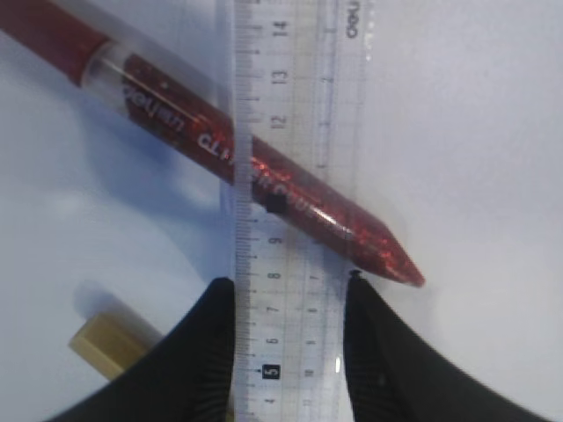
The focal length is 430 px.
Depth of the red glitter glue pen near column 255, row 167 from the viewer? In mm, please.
Depth: 107 mm.
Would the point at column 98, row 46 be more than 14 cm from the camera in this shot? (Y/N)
N.
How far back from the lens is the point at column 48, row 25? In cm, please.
That's 9.4 cm.
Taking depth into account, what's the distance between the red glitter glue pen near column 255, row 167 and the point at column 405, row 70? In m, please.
I'd say 0.044 m.
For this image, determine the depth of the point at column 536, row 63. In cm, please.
I'd say 10.7 cm.
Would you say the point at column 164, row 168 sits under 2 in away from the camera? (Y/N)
N.
